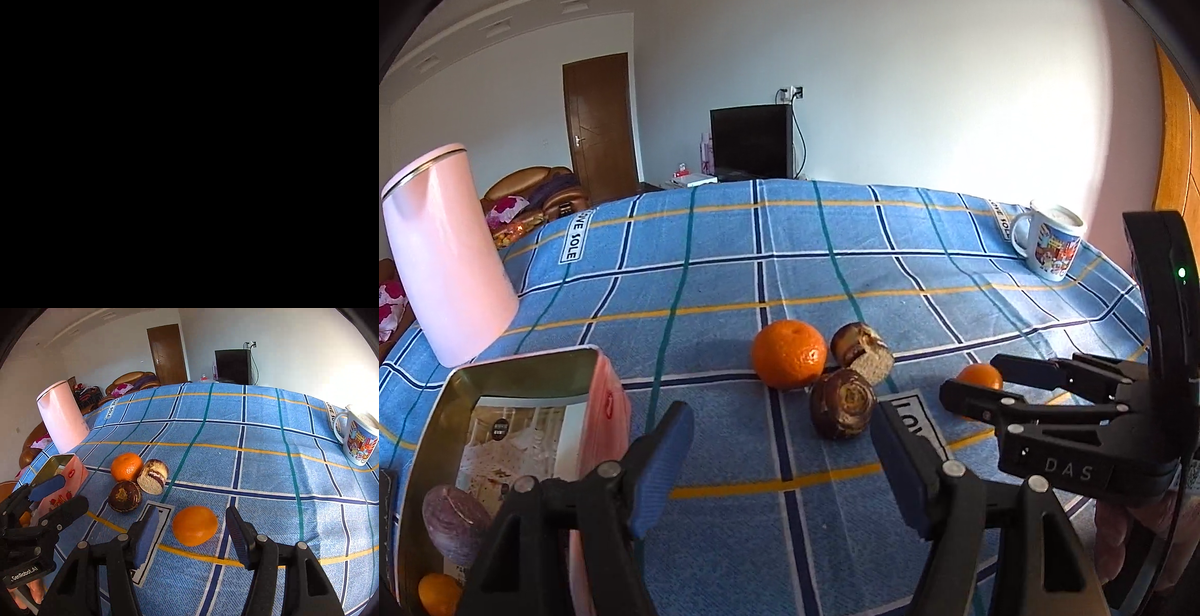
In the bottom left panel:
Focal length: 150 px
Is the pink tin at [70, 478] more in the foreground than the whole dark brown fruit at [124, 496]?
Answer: No.
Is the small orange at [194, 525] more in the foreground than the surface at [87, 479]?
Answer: Yes.
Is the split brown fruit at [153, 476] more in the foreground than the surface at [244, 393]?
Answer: Yes.
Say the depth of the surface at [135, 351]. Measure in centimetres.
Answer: The depth is 274.5 centimetres.
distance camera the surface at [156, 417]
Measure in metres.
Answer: That's 0.317 metres.
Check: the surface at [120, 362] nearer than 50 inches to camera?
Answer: No.
